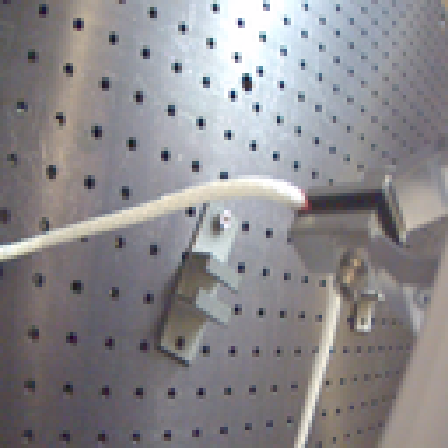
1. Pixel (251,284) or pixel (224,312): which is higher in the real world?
Pixel (224,312)
